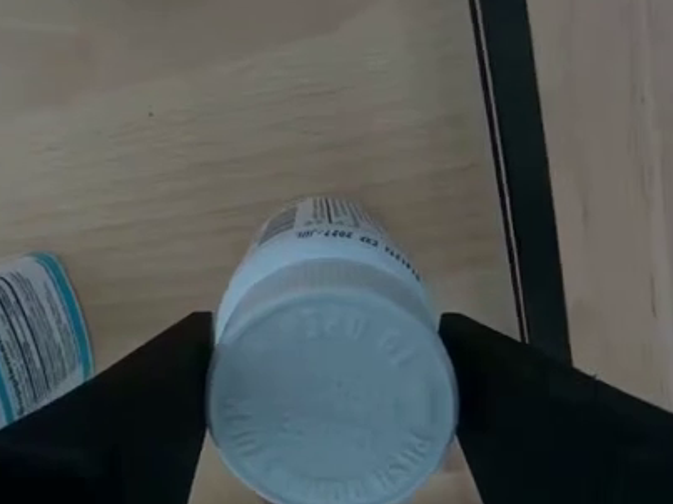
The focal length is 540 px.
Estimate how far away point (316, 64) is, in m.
0.171
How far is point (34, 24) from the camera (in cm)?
17.3
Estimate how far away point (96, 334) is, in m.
0.192
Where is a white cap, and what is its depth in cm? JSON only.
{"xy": [333, 383], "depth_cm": 8.9}
